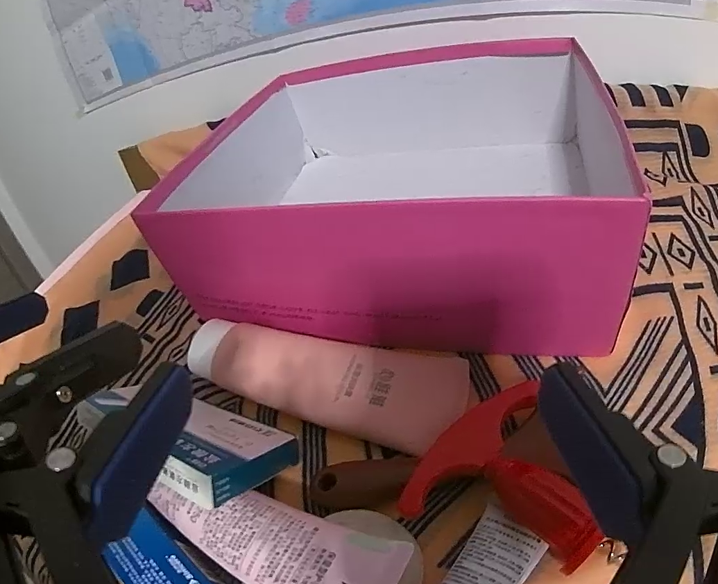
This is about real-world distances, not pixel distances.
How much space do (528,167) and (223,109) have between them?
1.313 ft

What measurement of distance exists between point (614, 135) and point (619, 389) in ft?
0.442

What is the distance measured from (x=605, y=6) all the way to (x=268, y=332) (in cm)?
39.4

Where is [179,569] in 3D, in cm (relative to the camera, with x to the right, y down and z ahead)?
(-8.0, 12.7, 15.1)

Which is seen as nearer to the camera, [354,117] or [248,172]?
[248,172]

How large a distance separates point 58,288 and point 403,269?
1.431ft

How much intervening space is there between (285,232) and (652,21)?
0.376 metres

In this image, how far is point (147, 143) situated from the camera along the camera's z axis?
0.556m

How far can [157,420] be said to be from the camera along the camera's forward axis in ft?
0.278

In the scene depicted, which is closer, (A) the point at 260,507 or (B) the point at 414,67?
(A) the point at 260,507

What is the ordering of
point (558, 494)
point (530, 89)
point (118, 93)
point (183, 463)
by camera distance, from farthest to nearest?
point (118, 93), point (530, 89), point (183, 463), point (558, 494)

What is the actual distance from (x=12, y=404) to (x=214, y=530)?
10.8 cm

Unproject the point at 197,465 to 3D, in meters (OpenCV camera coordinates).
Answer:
(-0.069, 0.076, 0.163)

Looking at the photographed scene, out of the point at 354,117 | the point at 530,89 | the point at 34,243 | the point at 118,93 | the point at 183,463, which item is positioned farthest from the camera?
the point at 34,243

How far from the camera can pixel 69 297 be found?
0.396 m

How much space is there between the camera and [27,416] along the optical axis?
86mm

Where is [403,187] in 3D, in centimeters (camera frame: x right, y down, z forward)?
(3.9, -9.2, 36.8)

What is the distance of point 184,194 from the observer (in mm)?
291

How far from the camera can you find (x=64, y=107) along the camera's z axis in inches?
24.97

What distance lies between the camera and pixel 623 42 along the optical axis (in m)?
0.289

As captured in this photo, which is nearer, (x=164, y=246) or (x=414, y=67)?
(x=164, y=246)

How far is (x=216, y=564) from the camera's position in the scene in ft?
0.538

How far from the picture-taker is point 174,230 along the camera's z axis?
0.777ft
